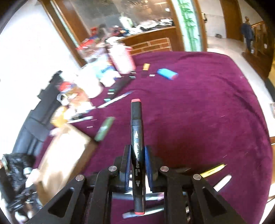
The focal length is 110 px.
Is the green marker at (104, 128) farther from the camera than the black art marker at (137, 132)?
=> Yes
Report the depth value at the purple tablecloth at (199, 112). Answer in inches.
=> About 9.3 inches from the camera.
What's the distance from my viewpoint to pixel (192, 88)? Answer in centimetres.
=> Close to 29.5 centimetres.
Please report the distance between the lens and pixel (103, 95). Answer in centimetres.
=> That's 43.5 centimetres.
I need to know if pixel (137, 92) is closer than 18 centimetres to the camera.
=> No
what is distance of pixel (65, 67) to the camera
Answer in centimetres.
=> About 139.7 centimetres from the camera.
